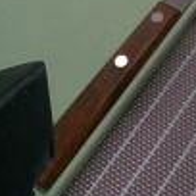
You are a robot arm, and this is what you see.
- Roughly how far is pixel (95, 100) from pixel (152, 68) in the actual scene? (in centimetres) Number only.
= 3.0
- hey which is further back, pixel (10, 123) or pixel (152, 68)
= pixel (152, 68)
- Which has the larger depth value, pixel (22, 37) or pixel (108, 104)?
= pixel (22, 37)
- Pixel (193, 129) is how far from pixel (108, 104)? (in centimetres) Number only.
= 3.9
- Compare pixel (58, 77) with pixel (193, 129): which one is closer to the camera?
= pixel (193, 129)
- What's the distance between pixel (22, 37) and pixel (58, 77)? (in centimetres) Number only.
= 3.3
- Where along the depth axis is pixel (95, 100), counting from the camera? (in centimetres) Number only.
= 19.3
